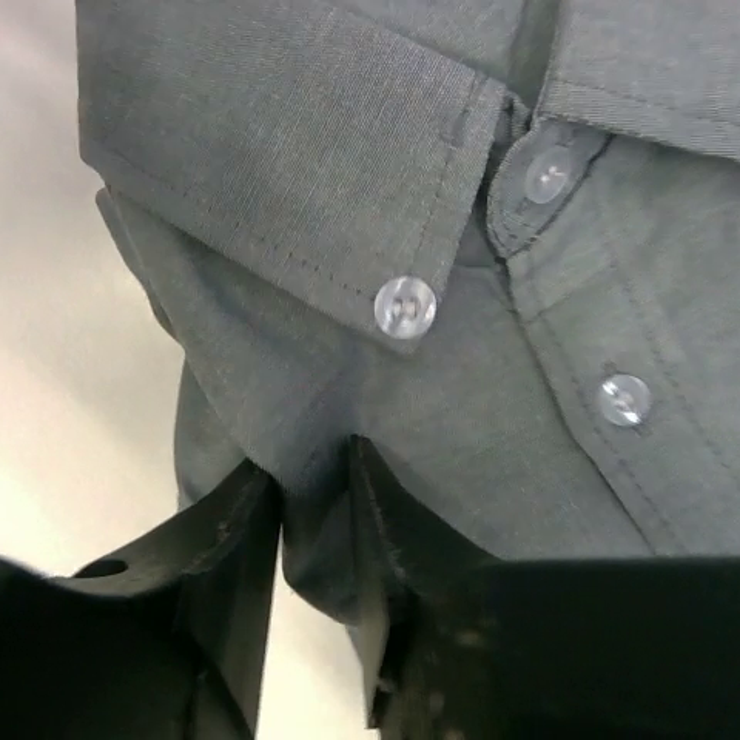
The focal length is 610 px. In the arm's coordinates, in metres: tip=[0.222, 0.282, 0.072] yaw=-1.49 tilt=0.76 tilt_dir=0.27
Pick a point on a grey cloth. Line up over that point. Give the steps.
Grey cloth: pixel (296, 154)
Spot straight below the gripper: (318, 448)
Offset right in the image ≈ 0.000 m
Offset up in the image ≈ 0.068 m
Image right, in the arm's axes = (cos(yaw), sin(yaw)) = (cos(-1.49), sin(-1.49)) = (0.081, -0.997)
Image up, in the arm's axes = (-sin(yaw), cos(yaw)) = (0.997, 0.081)
Move = offset right * image right + offset up * image up = 0.000 * (0.081, -0.997) + 0.068 * (0.997, 0.081) = (0.068, 0.006) m
Goal = tip + move = (0.222, 0.282) + (0.068, 0.006) = (0.290, 0.288) m
Distance to move = sqrt(0.068^2 + 0.006^2) = 0.068 m
Already lined up (within 0.02 m)? 0.068 >= 0.02, so no
